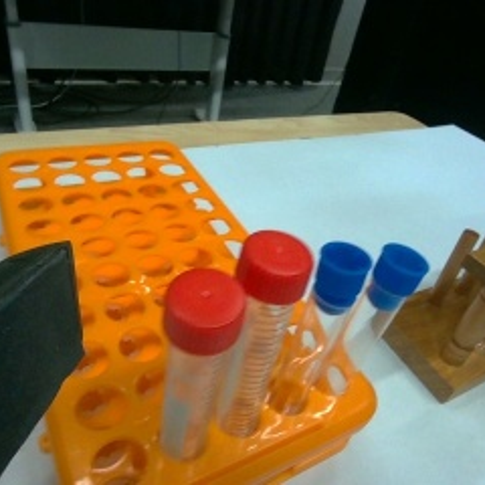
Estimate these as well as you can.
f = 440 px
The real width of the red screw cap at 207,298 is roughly 0.7 in.
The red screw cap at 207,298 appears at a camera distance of 4.3 in.
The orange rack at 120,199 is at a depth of 10.6 in.
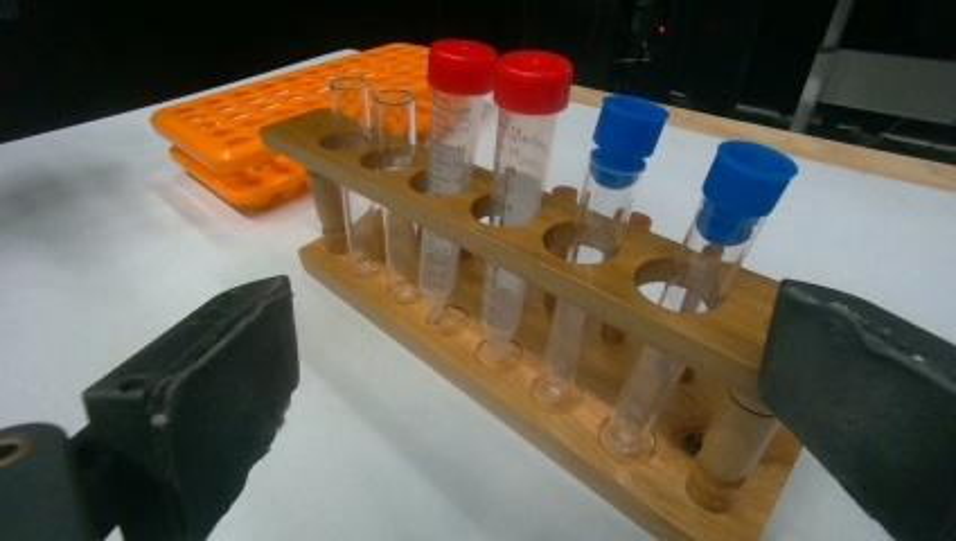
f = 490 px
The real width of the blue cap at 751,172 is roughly 0.5 in.
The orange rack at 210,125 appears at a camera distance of 13.4 in.
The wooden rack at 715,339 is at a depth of 4.4 in.
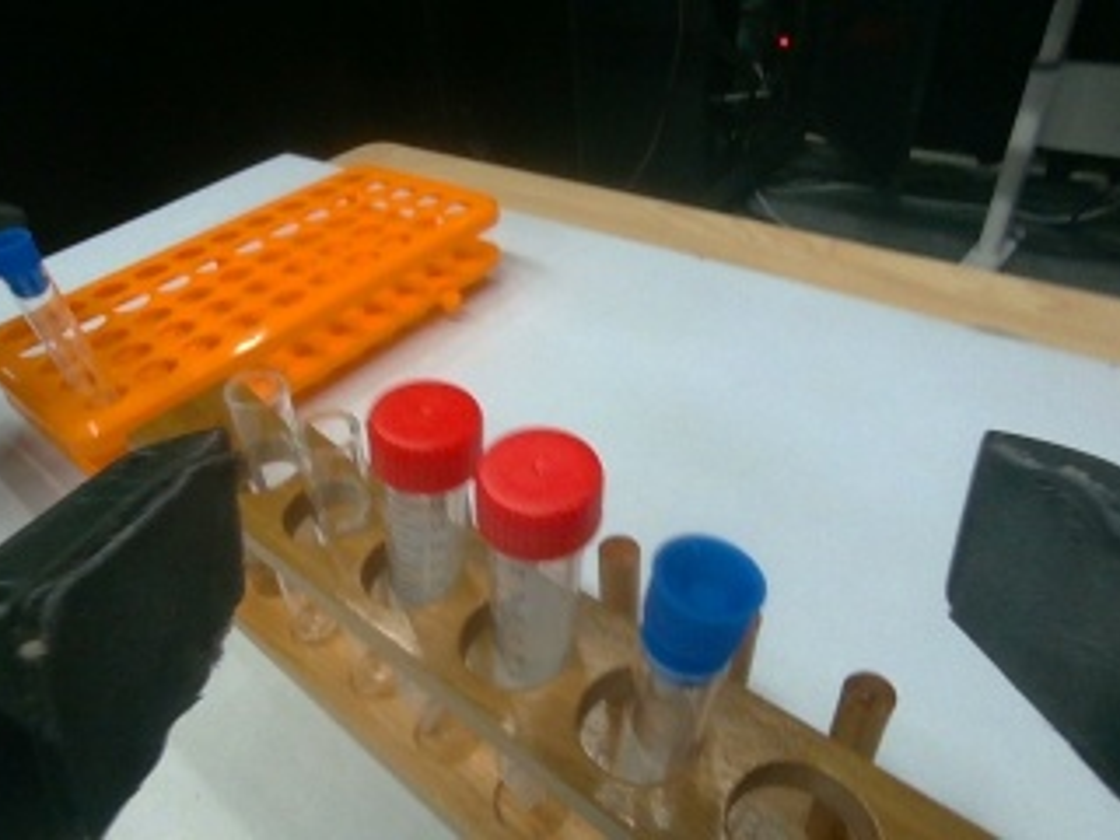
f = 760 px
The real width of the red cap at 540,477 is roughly 0.8 in.
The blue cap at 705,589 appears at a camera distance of 4.3 in.
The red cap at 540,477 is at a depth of 4.7 in.
